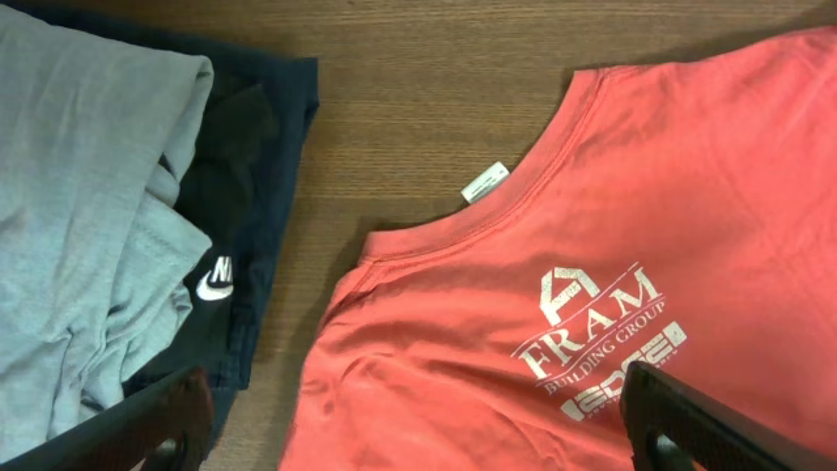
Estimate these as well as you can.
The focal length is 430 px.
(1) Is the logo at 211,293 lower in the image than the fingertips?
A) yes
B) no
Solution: B
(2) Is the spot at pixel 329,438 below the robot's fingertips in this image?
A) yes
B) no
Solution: A
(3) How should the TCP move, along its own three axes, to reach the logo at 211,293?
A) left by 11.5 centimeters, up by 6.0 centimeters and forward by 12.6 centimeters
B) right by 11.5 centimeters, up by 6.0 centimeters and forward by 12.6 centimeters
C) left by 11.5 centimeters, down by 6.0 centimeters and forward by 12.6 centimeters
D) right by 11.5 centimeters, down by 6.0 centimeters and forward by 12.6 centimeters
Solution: C
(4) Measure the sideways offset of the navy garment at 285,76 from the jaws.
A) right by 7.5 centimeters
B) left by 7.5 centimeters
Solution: B
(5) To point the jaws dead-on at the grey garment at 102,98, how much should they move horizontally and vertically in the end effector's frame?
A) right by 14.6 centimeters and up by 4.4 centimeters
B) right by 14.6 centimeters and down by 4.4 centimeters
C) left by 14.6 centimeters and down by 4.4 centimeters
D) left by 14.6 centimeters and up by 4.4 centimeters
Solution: D
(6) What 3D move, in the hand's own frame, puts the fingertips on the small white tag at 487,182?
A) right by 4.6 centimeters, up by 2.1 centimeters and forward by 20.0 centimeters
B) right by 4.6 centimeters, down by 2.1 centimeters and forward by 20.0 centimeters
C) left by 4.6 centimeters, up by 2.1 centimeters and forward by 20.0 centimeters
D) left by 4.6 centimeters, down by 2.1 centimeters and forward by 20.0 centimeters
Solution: B
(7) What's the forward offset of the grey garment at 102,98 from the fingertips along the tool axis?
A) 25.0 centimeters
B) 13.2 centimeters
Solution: B
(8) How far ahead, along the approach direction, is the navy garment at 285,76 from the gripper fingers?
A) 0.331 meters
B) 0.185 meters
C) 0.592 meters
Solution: B
